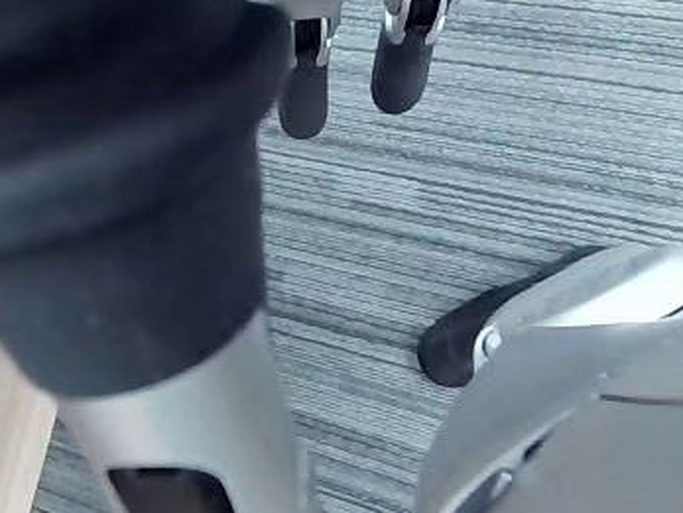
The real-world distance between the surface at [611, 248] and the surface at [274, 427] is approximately 54.1 cm.
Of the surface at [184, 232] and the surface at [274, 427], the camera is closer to the surface at [184, 232].
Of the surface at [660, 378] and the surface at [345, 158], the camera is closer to the surface at [660, 378].
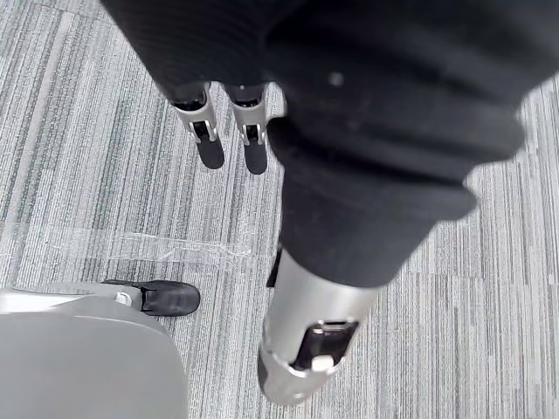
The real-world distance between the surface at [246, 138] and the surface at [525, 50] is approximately 13.3 cm.
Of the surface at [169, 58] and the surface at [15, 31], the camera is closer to the surface at [169, 58].
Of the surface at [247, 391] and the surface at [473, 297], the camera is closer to the surface at [247, 391].
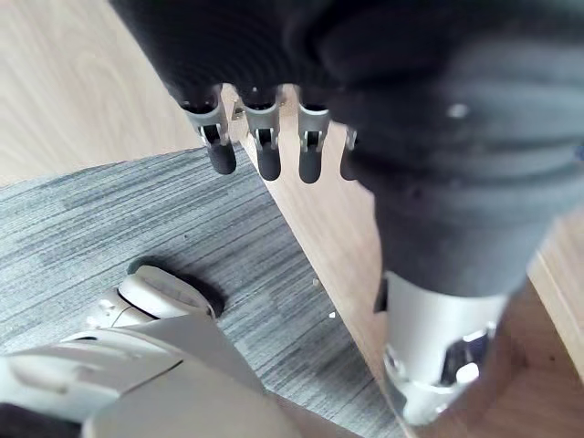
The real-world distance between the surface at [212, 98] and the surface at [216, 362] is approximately 11.8 cm.
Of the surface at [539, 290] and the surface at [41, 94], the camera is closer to the surface at [539, 290].
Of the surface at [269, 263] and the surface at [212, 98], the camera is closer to the surface at [212, 98].
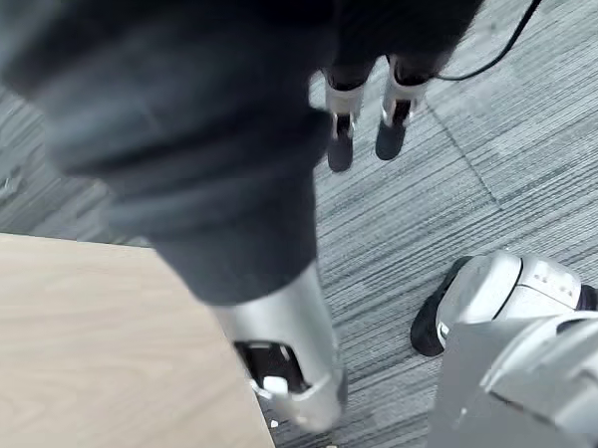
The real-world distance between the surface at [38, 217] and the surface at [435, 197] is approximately 109.6 cm.
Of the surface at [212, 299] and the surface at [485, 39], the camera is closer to the surface at [212, 299].
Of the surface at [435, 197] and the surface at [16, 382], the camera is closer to the surface at [16, 382].
